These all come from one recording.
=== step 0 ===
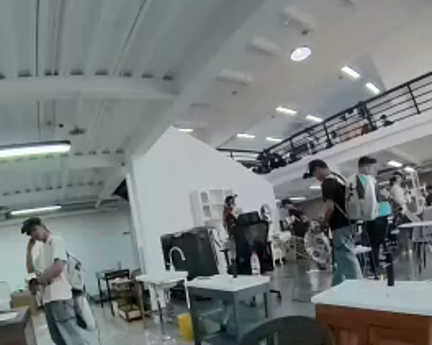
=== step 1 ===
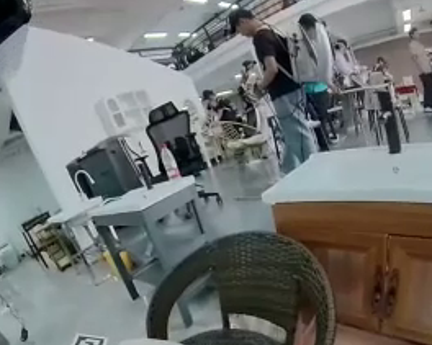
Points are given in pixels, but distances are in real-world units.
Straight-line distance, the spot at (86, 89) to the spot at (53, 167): 1.6 metres.
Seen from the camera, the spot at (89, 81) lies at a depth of 3.9 metres.
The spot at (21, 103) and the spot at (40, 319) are 2.8 metres apart.
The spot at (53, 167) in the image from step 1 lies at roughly 2.9 metres from the camera.
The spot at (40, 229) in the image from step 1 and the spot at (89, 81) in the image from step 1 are 2.6 metres apart.
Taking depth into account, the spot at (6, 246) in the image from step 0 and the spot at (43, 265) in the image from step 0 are 3.6 metres apart.
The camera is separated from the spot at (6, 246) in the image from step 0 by 3.8 metres.
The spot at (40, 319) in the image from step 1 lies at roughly 1.6 metres from the camera.
